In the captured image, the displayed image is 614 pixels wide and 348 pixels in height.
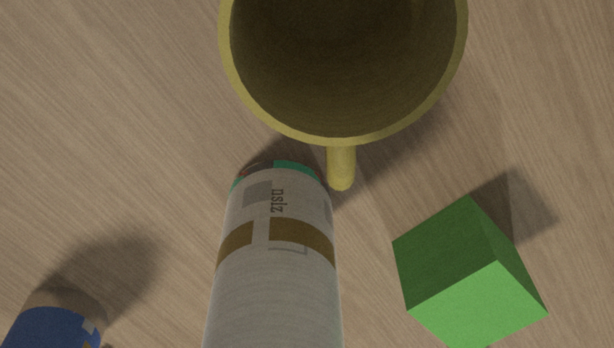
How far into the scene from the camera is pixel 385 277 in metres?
0.31

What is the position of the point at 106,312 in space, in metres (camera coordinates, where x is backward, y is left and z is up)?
(-0.321, 0.123, -0.085)

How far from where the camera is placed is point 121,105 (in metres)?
0.24

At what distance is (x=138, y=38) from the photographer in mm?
224

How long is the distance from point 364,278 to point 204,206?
0.10 metres

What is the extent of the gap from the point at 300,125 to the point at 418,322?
0.22 metres

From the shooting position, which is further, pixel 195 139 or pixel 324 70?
pixel 195 139

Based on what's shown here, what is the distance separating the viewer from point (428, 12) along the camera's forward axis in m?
0.17

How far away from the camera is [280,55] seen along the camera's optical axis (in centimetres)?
19.1

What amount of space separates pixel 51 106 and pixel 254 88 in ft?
0.45

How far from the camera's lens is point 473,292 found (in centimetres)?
24.4

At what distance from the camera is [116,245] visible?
0.952 ft

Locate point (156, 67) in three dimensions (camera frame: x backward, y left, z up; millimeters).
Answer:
(-231, 67, 47)

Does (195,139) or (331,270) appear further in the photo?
(195,139)

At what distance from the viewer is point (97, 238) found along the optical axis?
28.7cm

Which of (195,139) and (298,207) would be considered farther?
(195,139)

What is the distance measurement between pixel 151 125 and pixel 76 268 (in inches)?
4.32
